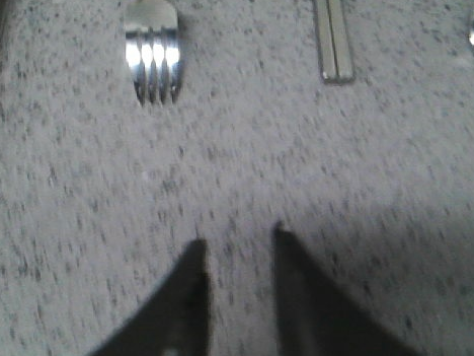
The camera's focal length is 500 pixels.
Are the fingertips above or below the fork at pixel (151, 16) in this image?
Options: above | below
below
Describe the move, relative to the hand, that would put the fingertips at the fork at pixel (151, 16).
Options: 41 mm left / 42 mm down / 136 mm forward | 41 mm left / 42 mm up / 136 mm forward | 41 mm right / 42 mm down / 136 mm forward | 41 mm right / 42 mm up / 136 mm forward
41 mm left / 42 mm up / 136 mm forward
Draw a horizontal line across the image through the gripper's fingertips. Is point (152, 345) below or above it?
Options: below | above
below
